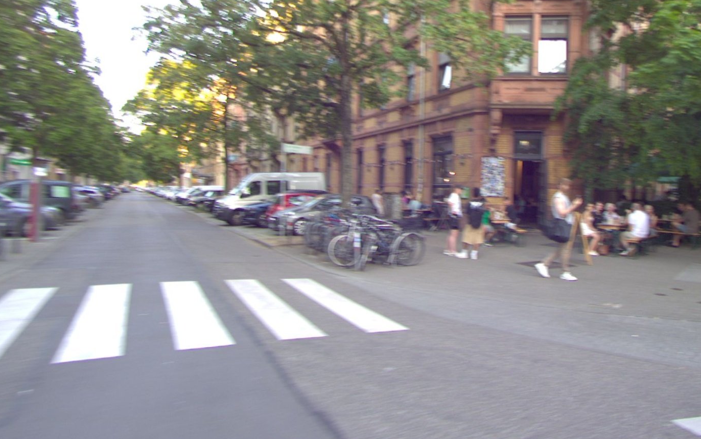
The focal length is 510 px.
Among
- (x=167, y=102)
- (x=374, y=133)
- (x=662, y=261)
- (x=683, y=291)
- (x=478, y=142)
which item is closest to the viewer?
(x=683, y=291)

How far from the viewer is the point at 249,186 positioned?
2394 centimetres

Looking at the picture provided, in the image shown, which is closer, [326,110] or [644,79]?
[644,79]

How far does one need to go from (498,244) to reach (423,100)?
30.5ft

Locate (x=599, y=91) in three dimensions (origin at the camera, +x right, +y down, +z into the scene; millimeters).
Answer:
(7056, -3485, 13691)

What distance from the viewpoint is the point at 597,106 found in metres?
13.0

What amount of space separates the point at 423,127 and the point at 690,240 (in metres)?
10.8

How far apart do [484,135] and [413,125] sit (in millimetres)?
4873

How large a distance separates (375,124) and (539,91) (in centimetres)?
1081

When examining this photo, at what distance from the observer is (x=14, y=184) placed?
2161 cm

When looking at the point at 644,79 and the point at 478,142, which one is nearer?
the point at 644,79

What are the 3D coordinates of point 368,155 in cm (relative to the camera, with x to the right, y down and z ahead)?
(99, -328, 2700)

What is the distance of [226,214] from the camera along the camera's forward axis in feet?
77.2

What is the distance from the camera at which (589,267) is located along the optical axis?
10050 millimetres

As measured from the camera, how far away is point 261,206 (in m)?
21.6

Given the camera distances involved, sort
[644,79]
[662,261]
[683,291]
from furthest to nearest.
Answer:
[644,79] → [662,261] → [683,291]

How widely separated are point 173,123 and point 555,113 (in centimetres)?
2666

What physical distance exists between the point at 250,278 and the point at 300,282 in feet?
2.98

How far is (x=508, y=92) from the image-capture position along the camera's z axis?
55.1ft

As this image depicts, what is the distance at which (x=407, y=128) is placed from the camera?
22.7 metres

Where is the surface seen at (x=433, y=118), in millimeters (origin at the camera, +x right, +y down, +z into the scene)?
(3464, -4018, 20751)

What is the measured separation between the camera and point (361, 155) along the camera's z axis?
28324 mm

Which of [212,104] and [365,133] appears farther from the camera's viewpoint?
[212,104]
